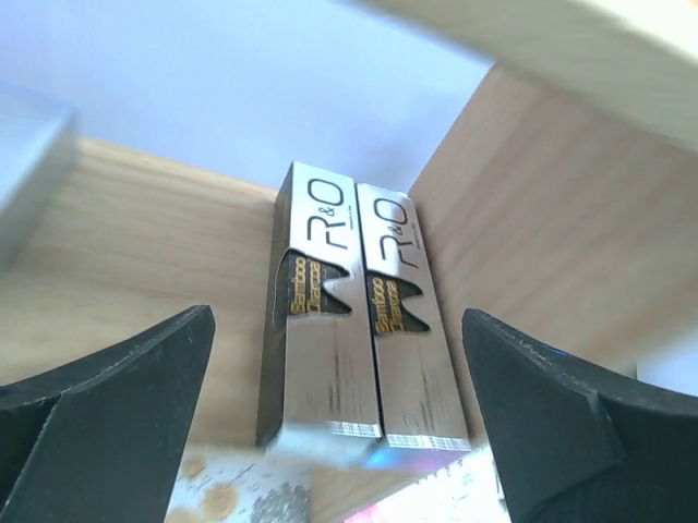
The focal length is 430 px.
To grasp the silver carton seen at (37, 124), the jaws have to slide left.
The black-gold toothpaste carton seen at (319, 414) is located 6.2 centimetres from the end effector's fingertips.
The forward distance from the fingertips along the gripper's pointing direction to the silver carton seen at (37, 124) is 12.7 centimetres.
